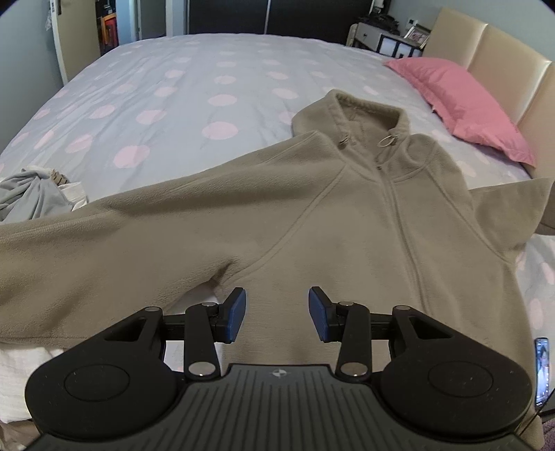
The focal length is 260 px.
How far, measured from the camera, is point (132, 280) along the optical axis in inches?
9.82

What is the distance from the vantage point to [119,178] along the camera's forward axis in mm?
371

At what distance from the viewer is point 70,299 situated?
21.8 centimetres

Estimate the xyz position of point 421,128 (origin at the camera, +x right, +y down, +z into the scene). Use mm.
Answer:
(425, -306, 650)

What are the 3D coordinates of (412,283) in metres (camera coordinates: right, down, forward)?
(0.176, 0.072, 0.308)

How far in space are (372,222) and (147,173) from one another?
364mm

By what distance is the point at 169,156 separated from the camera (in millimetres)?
414

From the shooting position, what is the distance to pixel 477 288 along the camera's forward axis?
31.4 centimetres

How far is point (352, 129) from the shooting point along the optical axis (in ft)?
1.55

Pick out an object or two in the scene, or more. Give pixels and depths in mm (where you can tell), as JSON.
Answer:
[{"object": "pink pillow", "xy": [461, 104], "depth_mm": 698}, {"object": "phone", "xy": [542, 371]}, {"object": "beige fleece zip jacket", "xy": [312, 215], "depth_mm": 347}]

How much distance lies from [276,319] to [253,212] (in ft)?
0.48

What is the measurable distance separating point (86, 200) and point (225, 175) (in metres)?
0.23

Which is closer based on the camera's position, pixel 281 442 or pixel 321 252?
pixel 281 442

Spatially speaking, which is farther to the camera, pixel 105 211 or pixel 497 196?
pixel 497 196

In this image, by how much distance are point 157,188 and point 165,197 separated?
17 millimetres

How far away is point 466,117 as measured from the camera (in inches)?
26.49

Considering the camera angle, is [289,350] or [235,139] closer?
[289,350]

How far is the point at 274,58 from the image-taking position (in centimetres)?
82.3
